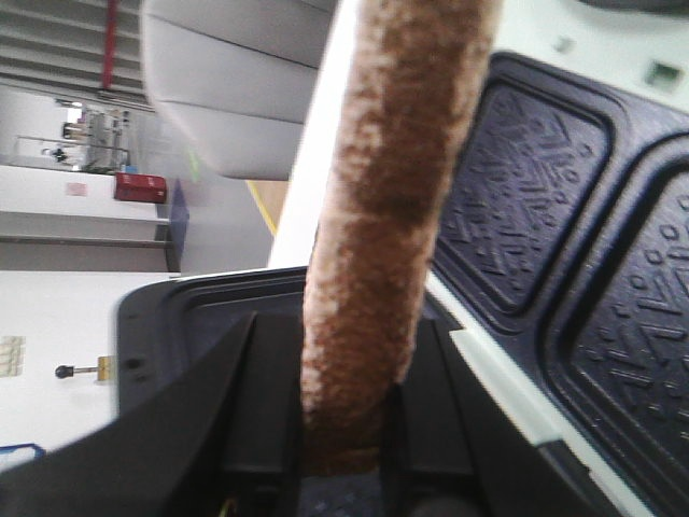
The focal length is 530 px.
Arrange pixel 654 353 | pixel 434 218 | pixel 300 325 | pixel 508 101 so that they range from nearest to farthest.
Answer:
pixel 434 218 < pixel 300 325 < pixel 654 353 < pixel 508 101

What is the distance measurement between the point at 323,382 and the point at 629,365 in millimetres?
186

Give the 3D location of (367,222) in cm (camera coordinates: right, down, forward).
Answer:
(0.3, -0.2, 7.3)

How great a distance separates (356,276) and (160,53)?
1094 millimetres

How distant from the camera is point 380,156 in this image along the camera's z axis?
69mm

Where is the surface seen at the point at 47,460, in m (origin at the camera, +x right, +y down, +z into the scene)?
(-0.036, 0.027, 0.065)

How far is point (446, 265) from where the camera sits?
0.33m

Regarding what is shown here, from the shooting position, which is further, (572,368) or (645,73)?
(572,368)

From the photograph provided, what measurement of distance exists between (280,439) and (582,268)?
20.1 cm

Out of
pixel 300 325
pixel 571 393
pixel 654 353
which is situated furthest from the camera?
pixel 571 393

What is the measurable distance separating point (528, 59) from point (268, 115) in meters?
0.90

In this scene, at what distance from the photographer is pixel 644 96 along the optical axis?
0.721 ft

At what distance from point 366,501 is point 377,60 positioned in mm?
197

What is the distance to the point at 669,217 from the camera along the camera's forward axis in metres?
0.21

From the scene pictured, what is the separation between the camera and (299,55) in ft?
3.61

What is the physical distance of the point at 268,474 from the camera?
7.5 cm

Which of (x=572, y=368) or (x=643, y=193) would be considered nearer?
(x=643, y=193)

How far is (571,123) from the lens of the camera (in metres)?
0.25

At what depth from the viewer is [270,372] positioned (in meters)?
0.09

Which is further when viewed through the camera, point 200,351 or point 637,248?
point 200,351

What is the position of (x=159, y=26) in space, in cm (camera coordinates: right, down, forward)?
(-36.0, -40.4, 103.2)

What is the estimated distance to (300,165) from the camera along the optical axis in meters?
0.70

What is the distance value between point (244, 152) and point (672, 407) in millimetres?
962
